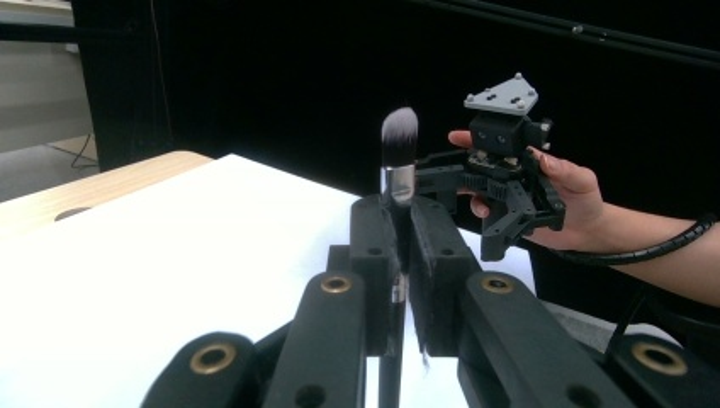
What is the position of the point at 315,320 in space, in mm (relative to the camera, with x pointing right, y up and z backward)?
(-7, -20, -62)

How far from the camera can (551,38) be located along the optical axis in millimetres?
988

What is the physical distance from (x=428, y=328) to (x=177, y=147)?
5.221 ft

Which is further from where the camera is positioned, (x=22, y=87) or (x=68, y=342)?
(x=22, y=87)

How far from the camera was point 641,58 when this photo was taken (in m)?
0.945

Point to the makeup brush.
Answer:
[399, 145]

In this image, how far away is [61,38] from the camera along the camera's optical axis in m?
0.999

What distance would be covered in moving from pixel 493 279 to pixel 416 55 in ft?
3.725

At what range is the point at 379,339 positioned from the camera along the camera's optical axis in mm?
81

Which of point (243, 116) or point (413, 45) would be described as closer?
point (413, 45)

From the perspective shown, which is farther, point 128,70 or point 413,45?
point 128,70

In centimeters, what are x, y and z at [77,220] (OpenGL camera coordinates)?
(-29.6, -1.8, -38.2)

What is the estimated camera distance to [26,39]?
927mm

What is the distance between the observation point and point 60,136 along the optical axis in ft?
5.004

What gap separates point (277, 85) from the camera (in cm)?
128.5

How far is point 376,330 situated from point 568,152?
46.35 inches

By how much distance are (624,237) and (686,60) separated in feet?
2.959

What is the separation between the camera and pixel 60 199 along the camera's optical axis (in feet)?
1.442
